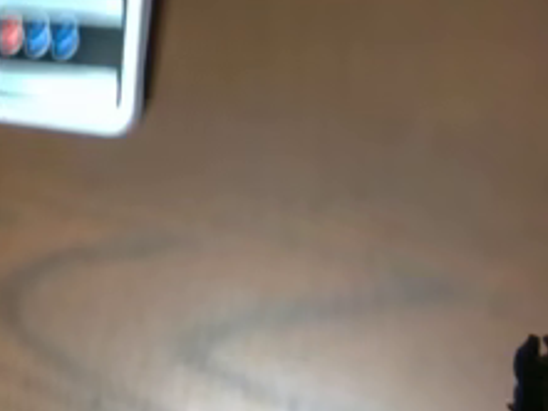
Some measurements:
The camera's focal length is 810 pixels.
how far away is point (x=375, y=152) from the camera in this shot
331 mm from the camera.
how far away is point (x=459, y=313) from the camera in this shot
326 mm from the camera.
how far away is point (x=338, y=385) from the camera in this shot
337 mm from the camera.
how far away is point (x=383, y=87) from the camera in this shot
329 mm from the camera.
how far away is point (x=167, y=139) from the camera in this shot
350 mm from the camera.
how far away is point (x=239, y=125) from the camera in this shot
343 mm from the camera.
